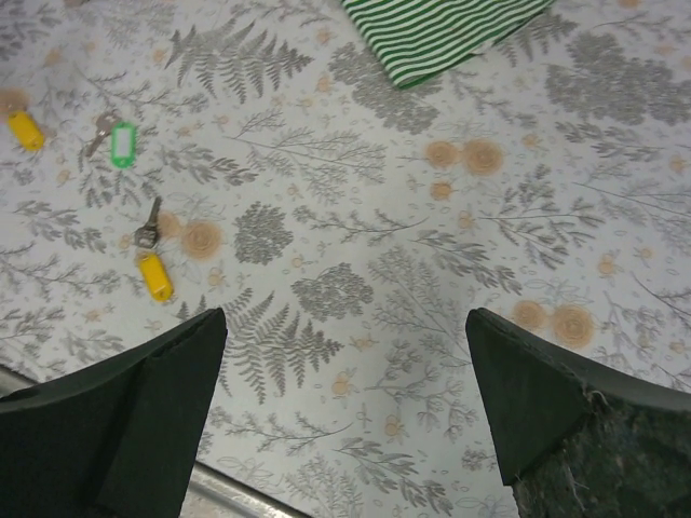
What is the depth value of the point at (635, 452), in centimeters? Approx. 6.3 cm.
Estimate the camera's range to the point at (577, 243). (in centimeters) Approx. 40.3 cm.
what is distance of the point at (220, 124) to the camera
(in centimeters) Approx. 43.5 cm.
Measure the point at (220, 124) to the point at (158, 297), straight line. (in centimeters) Approx. 18.6 cm.
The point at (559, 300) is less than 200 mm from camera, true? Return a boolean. False
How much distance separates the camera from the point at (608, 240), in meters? Approx. 0.403 m.
